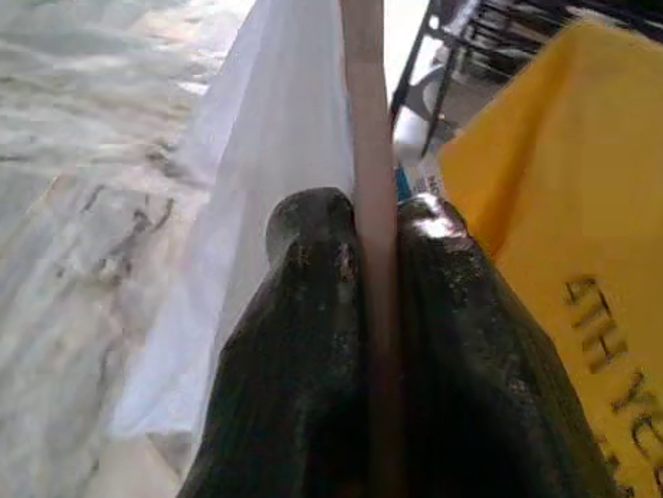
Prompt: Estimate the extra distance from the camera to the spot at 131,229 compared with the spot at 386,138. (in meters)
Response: 1.026

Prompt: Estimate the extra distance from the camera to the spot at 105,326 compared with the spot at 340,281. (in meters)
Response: 0.896

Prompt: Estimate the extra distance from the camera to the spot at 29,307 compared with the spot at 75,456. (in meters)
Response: 0.129

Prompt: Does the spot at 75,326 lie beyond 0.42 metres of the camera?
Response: yes

